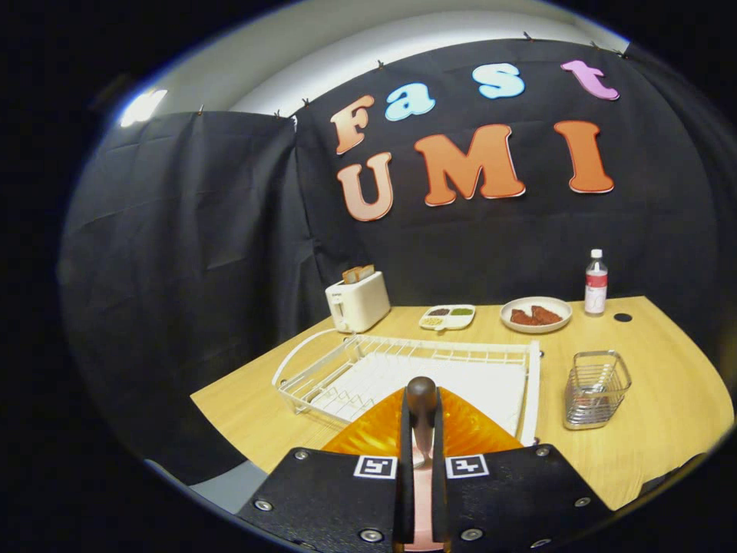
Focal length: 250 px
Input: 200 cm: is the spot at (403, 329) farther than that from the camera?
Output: No.
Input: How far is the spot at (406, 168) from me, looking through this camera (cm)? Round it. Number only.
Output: 85
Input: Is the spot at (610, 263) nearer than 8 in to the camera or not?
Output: No.
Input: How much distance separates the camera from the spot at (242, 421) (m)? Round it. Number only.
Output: 0.40
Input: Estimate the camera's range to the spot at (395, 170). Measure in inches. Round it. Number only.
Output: 35
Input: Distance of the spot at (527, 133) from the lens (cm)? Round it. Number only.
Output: 56
